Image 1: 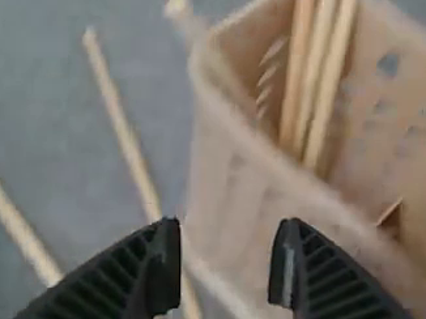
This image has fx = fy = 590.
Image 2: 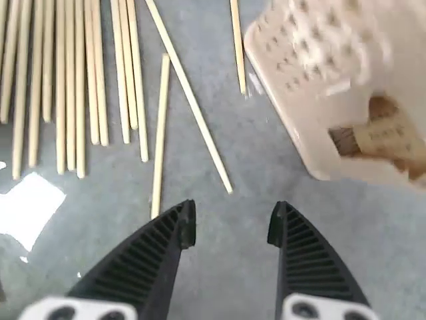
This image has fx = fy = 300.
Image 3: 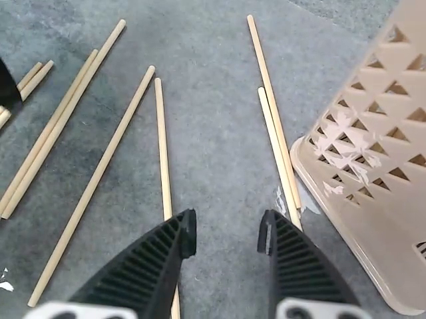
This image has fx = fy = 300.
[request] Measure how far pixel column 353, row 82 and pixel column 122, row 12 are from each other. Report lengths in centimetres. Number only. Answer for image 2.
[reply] 18.6
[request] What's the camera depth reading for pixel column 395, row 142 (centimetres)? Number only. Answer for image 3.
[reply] 14.4
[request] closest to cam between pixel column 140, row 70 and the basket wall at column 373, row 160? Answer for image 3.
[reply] basket wall at column 373, row 160
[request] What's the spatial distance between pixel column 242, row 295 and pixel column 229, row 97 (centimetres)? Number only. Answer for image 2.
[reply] 16.9
